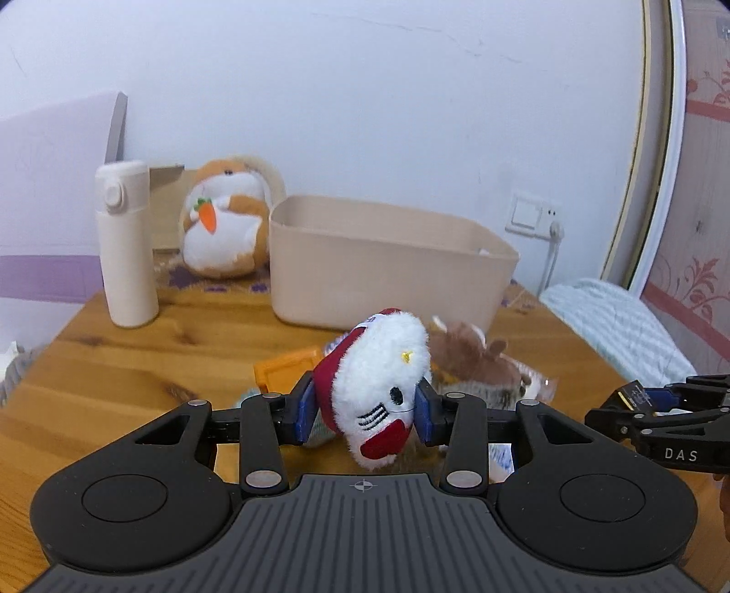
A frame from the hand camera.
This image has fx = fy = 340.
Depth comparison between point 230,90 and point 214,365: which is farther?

point 230,90

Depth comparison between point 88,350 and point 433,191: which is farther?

point 433,191

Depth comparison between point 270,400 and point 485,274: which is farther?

point 485,274

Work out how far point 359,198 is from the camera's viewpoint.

roughly 61.4 centimetres

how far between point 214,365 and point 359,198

roughly 42.3 centimetres

